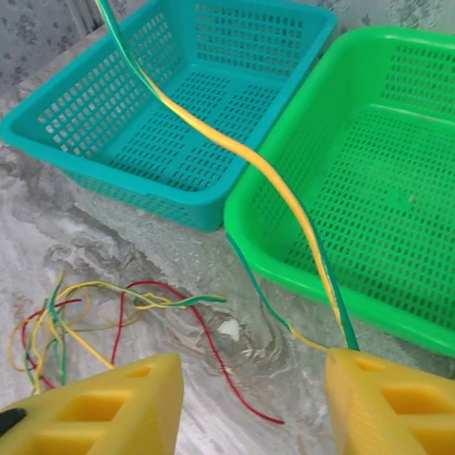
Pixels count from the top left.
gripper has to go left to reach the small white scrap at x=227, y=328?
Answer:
Yes.
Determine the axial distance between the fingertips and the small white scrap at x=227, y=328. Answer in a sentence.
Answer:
Counting only the direction the gripper points, the small white scrap at x=227, y=328 is ahead of the jaw tips by 20 centimeters.
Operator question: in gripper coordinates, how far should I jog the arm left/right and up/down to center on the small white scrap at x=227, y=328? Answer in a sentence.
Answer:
The sideways and vertical offset from the gripper's axis to the small white scrap at x=227, y=328 is 2 centimeters to the left and 16 centimeters down.
